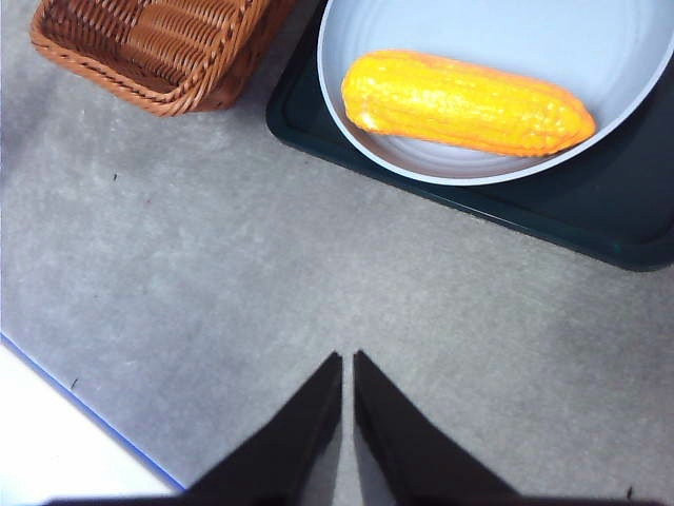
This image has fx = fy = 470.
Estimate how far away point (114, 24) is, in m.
0.399
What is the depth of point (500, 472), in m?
0.236
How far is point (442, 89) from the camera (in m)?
0.247
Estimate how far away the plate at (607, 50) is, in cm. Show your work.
True span ≈ 17.3 cm
Edges: (322, 92), (649, 92)
Span in pixels = 649 - 322 = 327 px
Distance = focal length × true span / span in pixels = 470 × 17.3 / 327 = 24.9 cm
